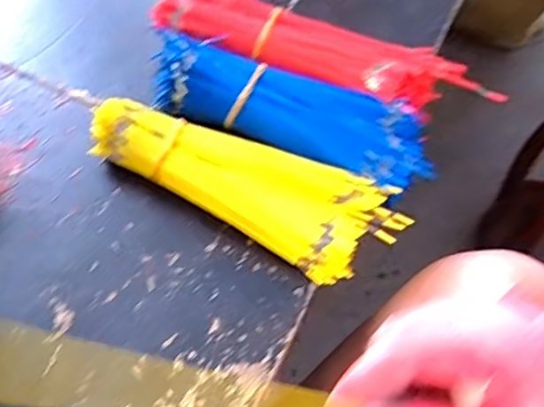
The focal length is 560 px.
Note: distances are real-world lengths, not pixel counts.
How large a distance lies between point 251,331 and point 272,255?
0.222 feet

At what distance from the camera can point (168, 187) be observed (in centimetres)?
47.7

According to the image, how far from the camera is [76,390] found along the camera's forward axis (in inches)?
15.01

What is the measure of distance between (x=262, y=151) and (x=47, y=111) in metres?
0.207

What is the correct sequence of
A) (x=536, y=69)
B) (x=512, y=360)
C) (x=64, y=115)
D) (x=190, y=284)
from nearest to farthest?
(x=512, y=360) → (x=190, y=284) → (x=64, y=115) → (x=536, y=69)

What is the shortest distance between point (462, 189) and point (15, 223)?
2.983ft

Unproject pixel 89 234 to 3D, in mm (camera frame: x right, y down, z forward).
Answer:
(-155, 25, 456)

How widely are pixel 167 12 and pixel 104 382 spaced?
0.355 meters

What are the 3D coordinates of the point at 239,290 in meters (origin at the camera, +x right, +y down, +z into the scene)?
(-0.028, 0.070, 0.443)

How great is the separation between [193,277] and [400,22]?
0.368 meters

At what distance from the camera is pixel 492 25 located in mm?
1444

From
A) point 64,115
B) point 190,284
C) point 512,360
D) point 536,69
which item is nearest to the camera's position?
point 512,360

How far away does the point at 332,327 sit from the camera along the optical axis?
3.569 feet

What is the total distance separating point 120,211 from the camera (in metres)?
0.471

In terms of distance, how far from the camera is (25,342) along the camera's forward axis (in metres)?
0.389

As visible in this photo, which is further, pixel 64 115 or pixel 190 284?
pixel 64 115

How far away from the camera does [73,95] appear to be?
0.536 m

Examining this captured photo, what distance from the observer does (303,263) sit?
1.500 ft

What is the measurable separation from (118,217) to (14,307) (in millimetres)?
115

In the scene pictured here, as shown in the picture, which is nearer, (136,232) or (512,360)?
(512,360)

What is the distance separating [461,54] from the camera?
4.986ft

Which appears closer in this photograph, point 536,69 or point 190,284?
point 190,284

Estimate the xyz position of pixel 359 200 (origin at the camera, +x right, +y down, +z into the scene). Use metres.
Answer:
(0.066, 0.001, 0.480)
